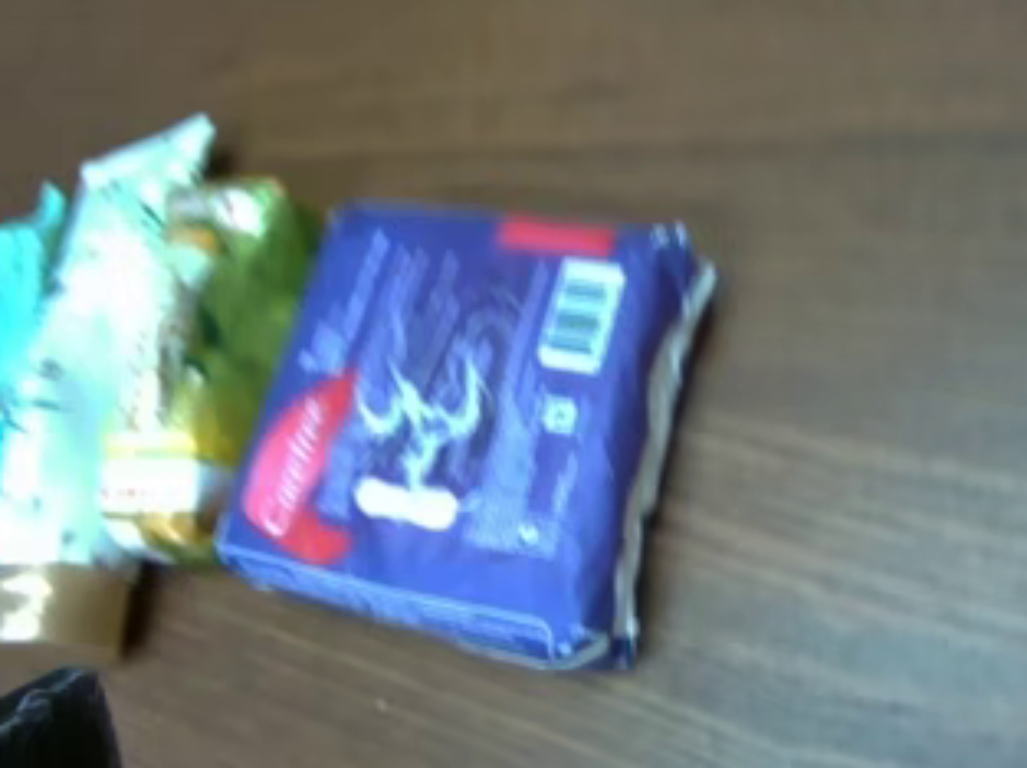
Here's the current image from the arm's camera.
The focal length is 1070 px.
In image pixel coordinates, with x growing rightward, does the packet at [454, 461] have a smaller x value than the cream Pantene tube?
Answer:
no
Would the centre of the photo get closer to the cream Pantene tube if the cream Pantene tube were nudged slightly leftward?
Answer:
no
